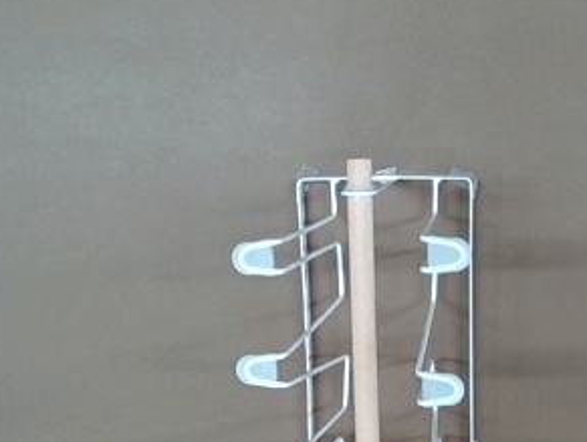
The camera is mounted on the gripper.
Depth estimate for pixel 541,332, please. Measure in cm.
About 58.1cm.

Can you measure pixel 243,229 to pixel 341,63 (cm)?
About 14.6cm.

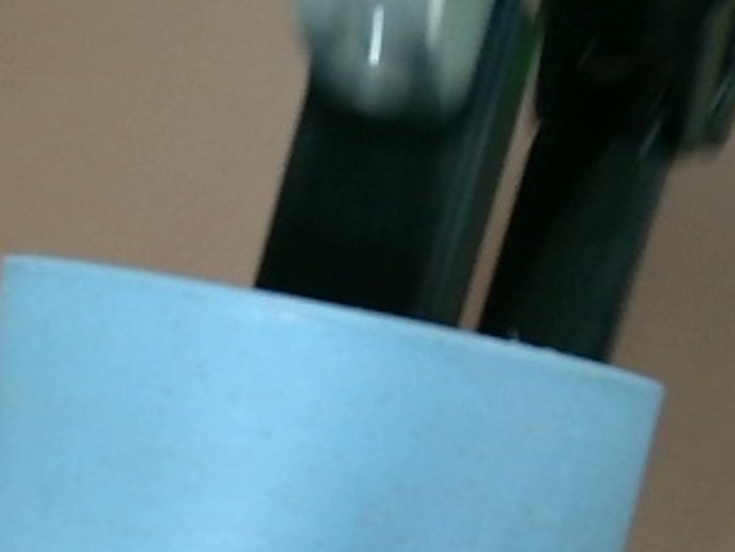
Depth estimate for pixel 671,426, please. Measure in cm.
About 49.0cm.

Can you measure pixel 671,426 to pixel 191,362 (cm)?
About 44.8cm.

